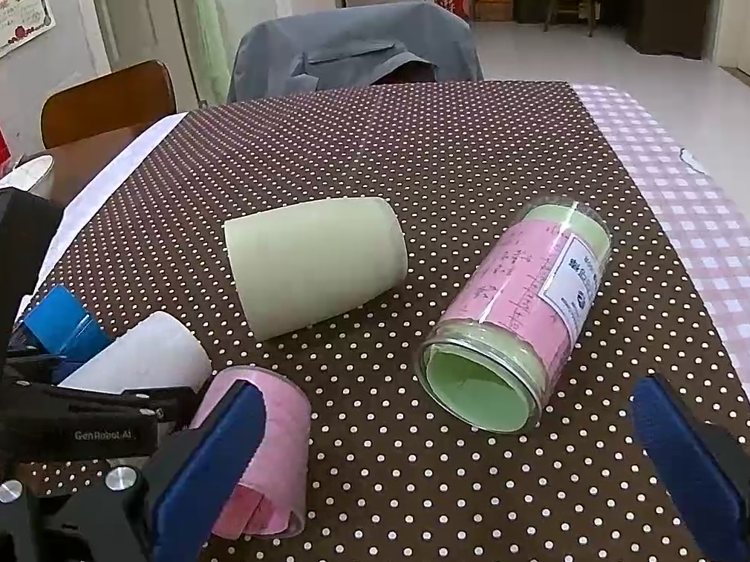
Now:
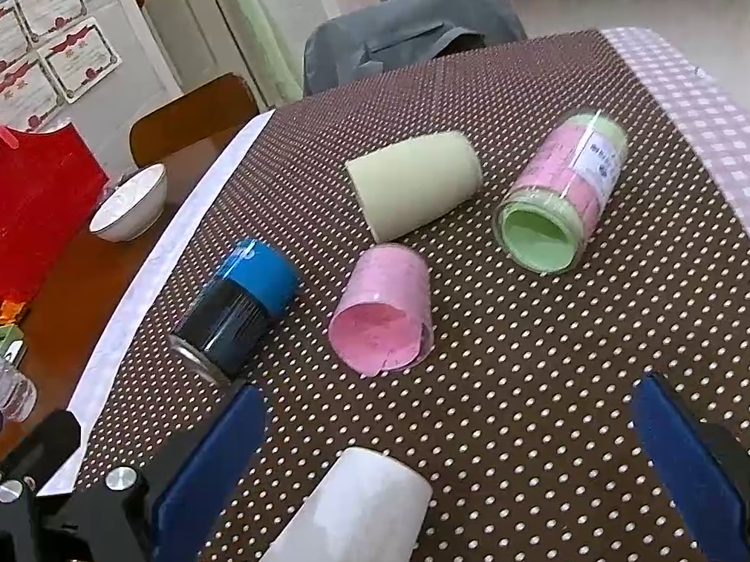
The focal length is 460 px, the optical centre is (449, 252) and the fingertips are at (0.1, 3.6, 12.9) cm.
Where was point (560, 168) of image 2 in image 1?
[526, 295]
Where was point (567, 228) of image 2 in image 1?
[525, 391]
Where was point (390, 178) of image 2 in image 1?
[283, 255]
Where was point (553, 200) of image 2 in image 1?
[510, 348]
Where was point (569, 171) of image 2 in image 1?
[539, 303]
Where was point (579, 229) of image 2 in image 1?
[539, 391]
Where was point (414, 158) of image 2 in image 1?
[319, 231]
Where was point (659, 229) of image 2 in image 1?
[637, 376]
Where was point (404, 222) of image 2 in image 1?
[293, 316]
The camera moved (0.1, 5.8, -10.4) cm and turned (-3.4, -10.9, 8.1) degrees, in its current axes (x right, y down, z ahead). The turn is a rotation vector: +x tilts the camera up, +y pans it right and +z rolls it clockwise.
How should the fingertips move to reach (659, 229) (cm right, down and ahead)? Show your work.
Same point in image 1: (637, 376)
Lens distortion: significant, but it mostly cancels in the depth
With the camera's turn undone = (637, 376) rotated by (3.4, 10.9, -8.1) degrees = (761, 322)
Disparity in x = 761 - 659 = 102 px
Pixels from centre = 761 - 449 = 312 px
Depth = (focal length * move right - pixels from centre * move ahead) / disparity = (460 * 0.1 - 312 * (-10.4)) / 102 = (46 - (-3244.8)) / 102 = 3290.8 / 102 = 32.3 cm
Right of the camera ≈ 16.0 cm
Down from the camera ≈ -1.8 cm
From the fingertips = (right, down, depth) - fingertips = (16.0, -1.8, 32.3) - (0.1, 3.6, 12.9) = (15.9, -5.4, 19.4) cm
Between the fingers? no
